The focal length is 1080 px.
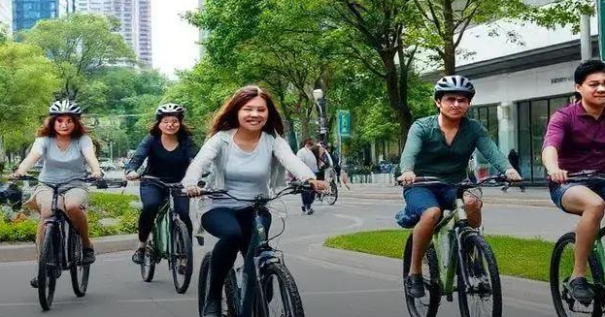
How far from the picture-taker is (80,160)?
390 inches

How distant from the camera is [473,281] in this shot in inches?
283

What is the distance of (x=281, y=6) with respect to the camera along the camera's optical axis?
1366 inches

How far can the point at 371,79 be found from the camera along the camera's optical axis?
43562 mm

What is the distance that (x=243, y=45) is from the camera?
38.5 metres

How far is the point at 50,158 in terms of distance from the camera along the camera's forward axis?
9.88 metres

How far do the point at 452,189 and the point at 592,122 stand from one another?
1041mm

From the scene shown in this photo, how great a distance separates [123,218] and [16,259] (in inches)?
163

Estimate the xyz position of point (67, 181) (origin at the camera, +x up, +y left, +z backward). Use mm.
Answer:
(-211, 2115, -9584)

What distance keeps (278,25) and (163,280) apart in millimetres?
24815

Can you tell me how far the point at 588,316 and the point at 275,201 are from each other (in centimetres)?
260

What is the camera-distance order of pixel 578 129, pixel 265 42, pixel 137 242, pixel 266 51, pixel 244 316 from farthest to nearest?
pixel 266 51 > pixel 265 42 > pixel 137 242 > pixel 578 129 > pixel 244 316

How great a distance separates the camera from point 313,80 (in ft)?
173

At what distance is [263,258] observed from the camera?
5814mm

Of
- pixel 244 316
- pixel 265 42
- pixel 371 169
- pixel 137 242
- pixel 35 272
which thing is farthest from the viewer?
pixel 371 169

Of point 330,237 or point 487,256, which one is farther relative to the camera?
point 330,237

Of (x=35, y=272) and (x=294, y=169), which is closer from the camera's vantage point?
(x=294, y=169)

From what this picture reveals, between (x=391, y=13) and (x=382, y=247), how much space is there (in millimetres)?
20214

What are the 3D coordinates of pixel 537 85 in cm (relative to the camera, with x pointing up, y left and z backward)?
(265, -850, -3981)

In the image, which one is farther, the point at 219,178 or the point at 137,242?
the point at 137,242

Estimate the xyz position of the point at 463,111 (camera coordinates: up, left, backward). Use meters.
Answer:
(0.33, -1.13, -7.70)

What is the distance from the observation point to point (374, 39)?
34390mm

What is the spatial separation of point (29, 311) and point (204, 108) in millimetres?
57137
